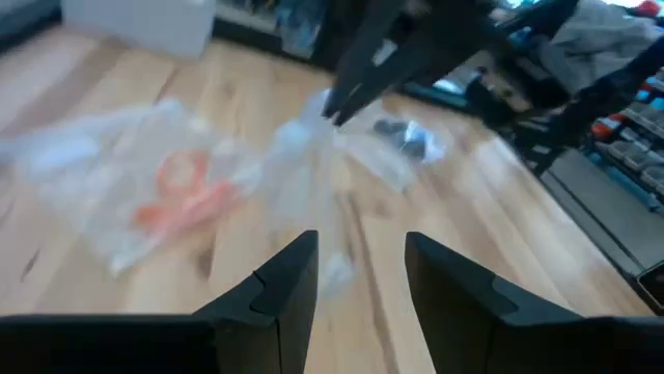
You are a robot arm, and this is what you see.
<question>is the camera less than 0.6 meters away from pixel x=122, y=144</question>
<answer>Yes.</answer>
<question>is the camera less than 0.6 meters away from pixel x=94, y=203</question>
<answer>Yes.</answer>
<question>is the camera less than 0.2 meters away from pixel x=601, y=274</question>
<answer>No.</answer>
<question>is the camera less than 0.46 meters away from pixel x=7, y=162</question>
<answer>Yes.</answer>
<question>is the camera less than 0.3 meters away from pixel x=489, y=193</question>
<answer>No.</answer>
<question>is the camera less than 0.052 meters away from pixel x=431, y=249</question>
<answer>No.</answer>
